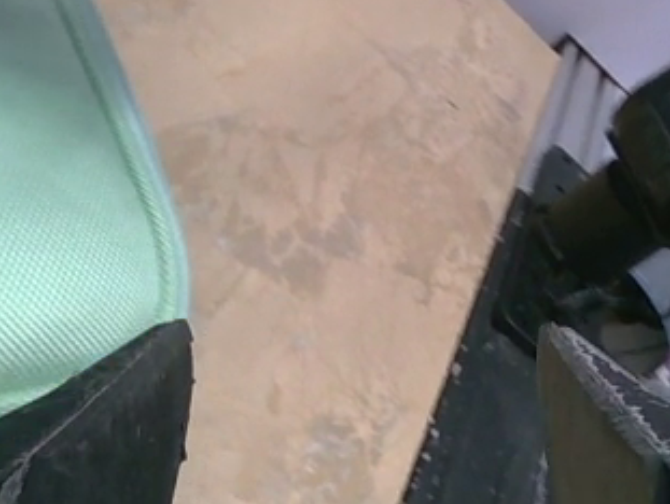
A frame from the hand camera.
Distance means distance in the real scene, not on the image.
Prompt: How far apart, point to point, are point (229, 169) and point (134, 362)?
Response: About 10.8 in.

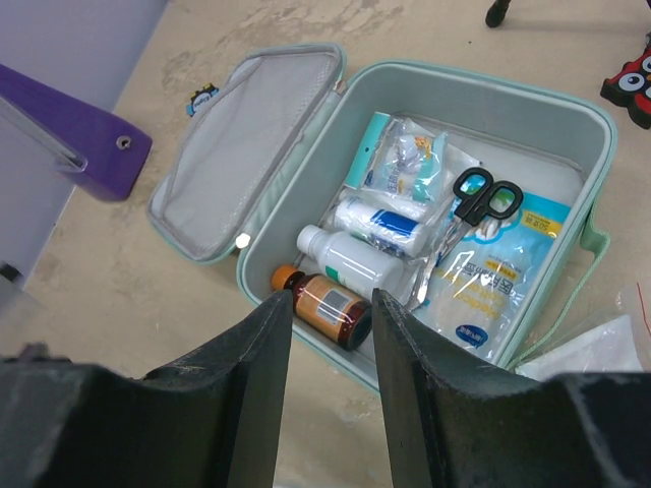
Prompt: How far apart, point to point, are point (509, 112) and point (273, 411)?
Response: About 12.5 in.

